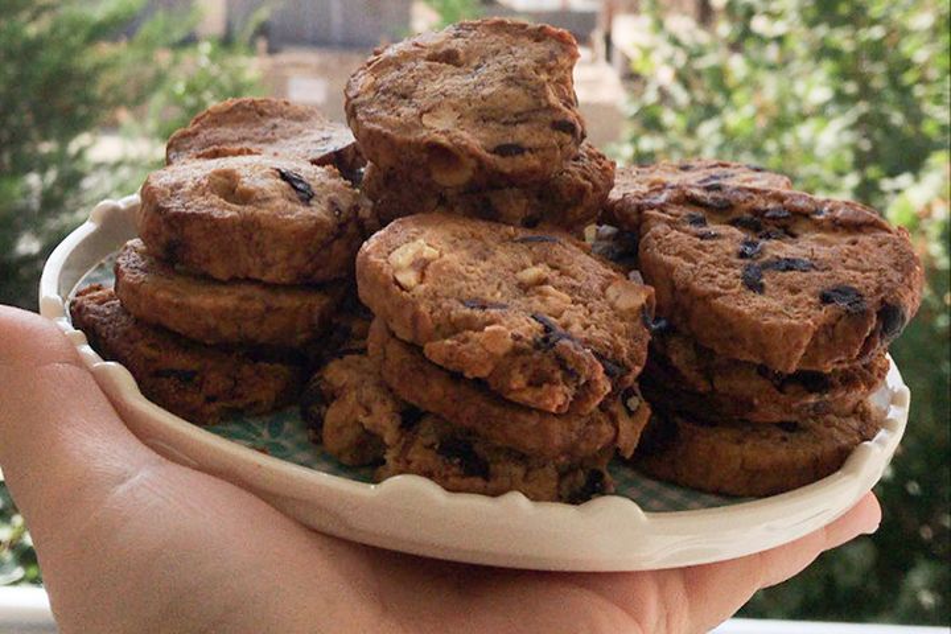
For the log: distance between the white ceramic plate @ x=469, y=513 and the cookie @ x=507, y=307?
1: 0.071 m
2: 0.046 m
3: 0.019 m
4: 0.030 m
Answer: 2
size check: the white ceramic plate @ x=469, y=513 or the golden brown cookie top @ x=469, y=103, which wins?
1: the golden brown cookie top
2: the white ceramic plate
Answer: 2
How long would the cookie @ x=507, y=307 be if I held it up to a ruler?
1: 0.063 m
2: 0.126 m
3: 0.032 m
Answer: 1
